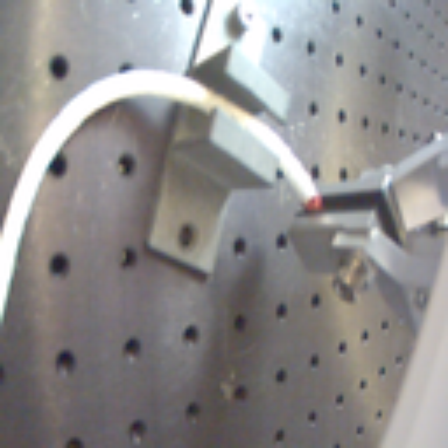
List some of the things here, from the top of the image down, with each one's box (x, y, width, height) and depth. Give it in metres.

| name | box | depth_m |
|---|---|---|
| gray metal bracket | [189, 0, 101, 122] | 0.149 |
| gray metal bracket | [147, 108, 129, 165] | 0.127 |

